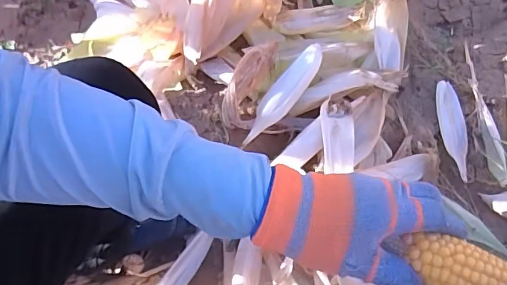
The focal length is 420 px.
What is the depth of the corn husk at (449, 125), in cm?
86.2
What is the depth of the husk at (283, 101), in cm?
76.8
